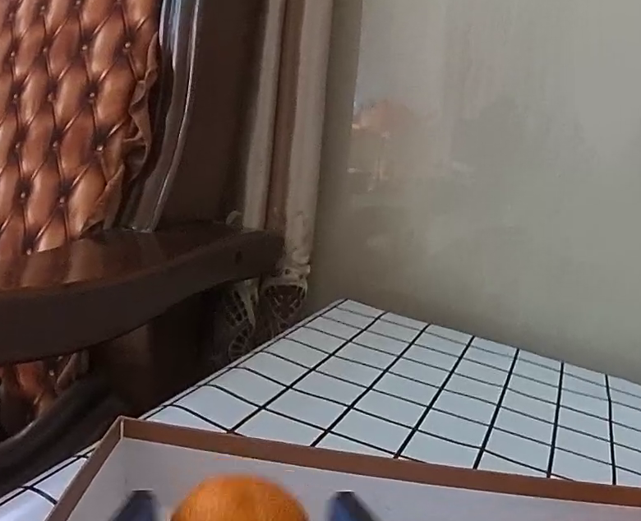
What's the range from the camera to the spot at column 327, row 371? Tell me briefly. The spot at column 327, row 371 appears at a camera distance of 18.0 in.
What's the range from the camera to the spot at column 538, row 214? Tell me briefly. The spot at column 538, row 214 appears at a camera distance of 23.2 in.
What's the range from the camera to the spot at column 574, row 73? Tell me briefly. The spot at column 574, row 73 appears at a camera distance of 21.9 in.
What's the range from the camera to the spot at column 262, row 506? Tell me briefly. The spot at column 262, row 506 appears at a camera distance of 4.9 in.
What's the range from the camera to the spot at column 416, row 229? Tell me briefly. The spot at column 416, row 229 appears at a camera distance of 25.3 in.
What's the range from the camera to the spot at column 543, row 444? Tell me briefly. The spot at column 543, row 444 appears at a camera distance of 15.3 in.
